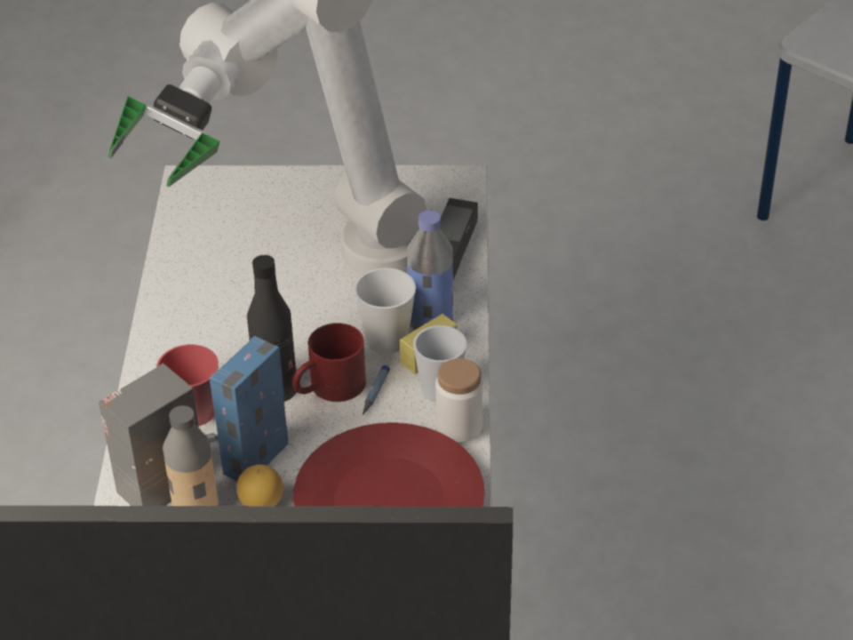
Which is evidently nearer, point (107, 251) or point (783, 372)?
point (783, 372)

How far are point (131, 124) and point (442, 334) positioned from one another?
19.91 inches

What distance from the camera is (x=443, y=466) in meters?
2.294

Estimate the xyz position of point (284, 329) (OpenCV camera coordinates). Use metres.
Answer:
(-0.189, 0.012, 2.317)

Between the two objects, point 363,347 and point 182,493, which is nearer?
point 182,493

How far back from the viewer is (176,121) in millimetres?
2285

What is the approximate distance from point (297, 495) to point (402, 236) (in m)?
0.488

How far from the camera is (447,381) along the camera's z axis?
227.4 centimetres

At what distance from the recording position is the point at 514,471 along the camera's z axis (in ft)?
11.139

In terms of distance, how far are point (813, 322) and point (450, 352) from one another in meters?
1.524

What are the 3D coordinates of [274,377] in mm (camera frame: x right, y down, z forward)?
(-196, 74, 2238)

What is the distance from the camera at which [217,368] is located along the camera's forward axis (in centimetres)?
232.3

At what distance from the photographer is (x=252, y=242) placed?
8.713ft

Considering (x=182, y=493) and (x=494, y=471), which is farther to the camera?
(x=494, y=471)

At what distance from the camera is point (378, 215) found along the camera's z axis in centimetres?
251.0

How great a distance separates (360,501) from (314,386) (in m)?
0.208

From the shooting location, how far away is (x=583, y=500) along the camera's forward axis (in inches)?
131.35
